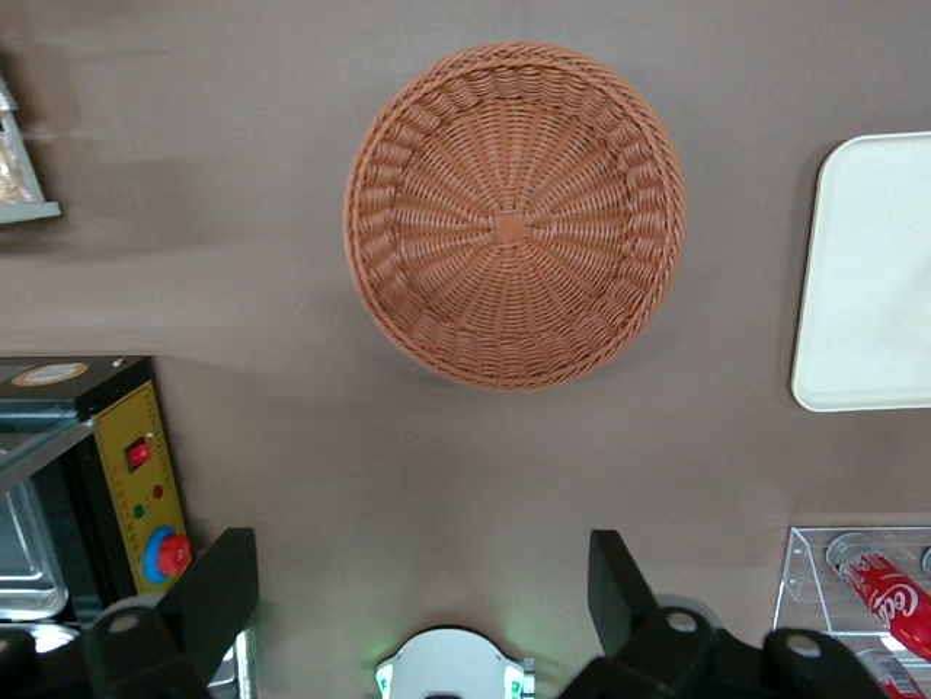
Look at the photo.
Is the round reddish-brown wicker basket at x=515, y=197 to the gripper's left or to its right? right
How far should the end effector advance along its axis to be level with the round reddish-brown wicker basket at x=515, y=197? 37.9 centimeters
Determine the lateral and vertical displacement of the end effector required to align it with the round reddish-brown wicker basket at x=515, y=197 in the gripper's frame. right 5.6 centimeters, up 13.7 centimeters
